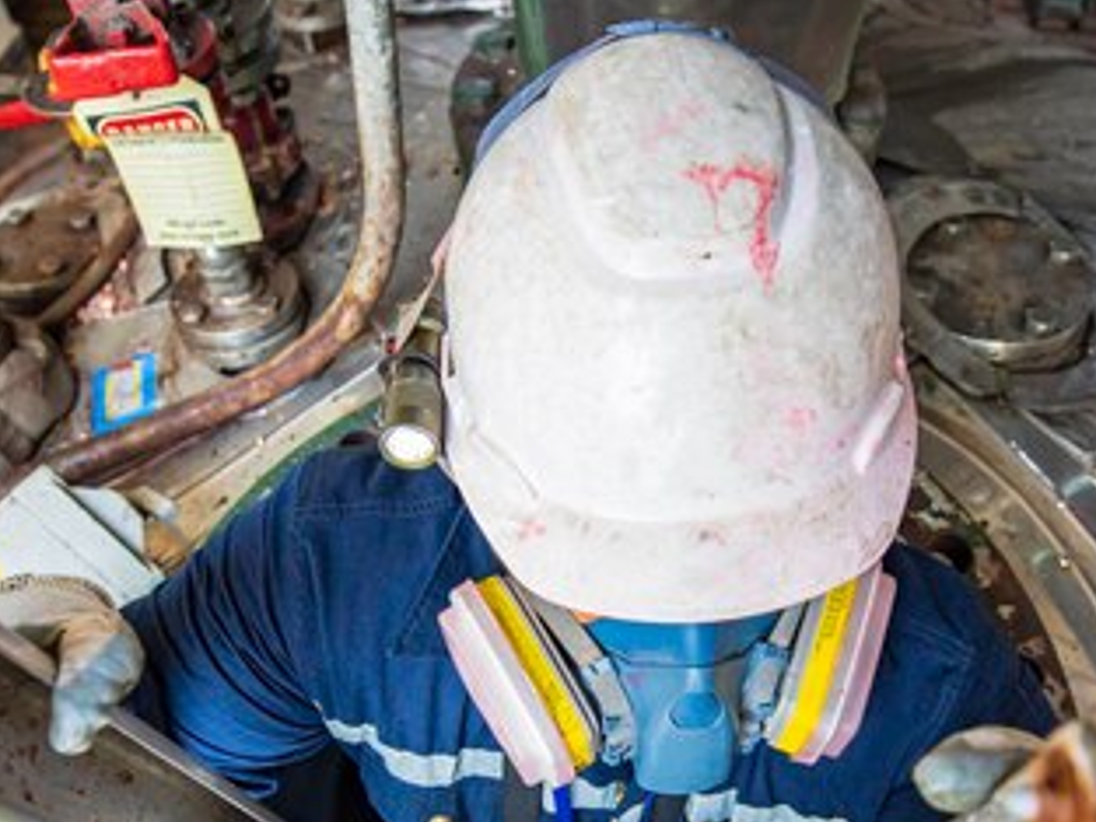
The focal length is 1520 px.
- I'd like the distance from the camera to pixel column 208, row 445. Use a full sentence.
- Seen from the camera, pixel column 208, row 445 lies at a depth of 1215 mm.
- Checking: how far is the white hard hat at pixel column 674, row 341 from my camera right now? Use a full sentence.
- Seen from the camera, the white hard hat at pixel column 674, row 341 lies at a depth of 711 mm.
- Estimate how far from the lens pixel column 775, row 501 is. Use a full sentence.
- Pixel column 775, row 501 appears at a camera distance of 759 mm.
